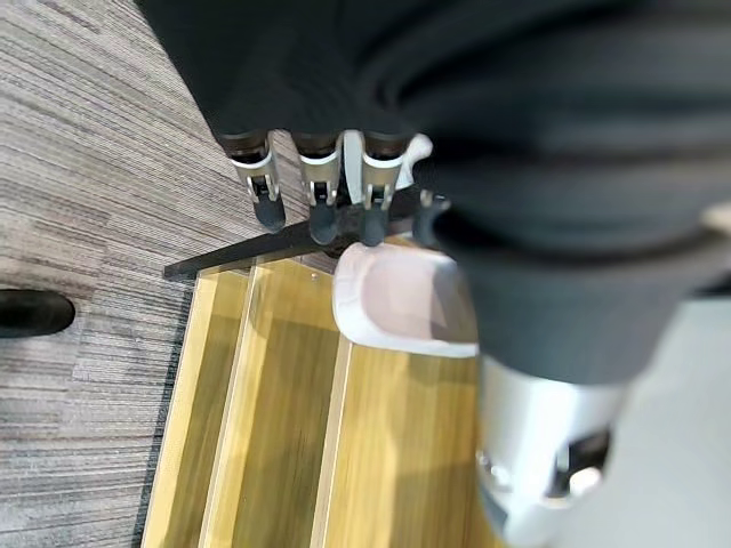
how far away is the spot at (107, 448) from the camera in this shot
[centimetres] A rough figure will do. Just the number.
54
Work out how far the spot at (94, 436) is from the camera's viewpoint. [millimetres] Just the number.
529
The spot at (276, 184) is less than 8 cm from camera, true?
No
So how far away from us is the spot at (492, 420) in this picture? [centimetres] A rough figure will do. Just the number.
11
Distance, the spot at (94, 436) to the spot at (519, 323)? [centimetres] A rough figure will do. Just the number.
67
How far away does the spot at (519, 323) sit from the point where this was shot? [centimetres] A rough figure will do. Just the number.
7
